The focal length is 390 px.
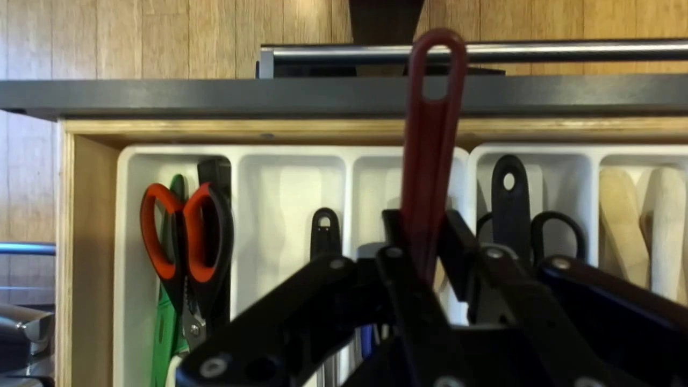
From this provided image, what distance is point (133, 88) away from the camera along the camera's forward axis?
0.847ft

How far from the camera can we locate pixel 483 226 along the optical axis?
12.75 inches

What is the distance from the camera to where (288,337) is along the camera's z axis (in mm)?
93

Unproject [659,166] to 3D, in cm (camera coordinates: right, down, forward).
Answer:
(25.8, -2.3, 32.6)

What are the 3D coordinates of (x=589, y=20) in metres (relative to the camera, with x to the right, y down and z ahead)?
(0.668, -0.480, 1.084)

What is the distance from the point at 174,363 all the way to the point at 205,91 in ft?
0.804

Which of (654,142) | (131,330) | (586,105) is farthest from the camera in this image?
(131,330)

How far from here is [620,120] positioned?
0.850 feet

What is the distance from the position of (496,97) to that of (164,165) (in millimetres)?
280

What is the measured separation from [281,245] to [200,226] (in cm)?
7.4

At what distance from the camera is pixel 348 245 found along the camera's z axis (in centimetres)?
31.5

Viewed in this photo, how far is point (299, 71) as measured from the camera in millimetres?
288

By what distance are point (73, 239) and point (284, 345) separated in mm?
270

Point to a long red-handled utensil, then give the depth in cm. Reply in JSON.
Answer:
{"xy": [433, 134], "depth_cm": 13.6}

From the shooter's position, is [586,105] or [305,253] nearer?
[586,105]

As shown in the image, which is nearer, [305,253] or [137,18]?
[305,253]

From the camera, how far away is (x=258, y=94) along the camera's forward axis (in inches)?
9.90

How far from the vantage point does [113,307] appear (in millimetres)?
326
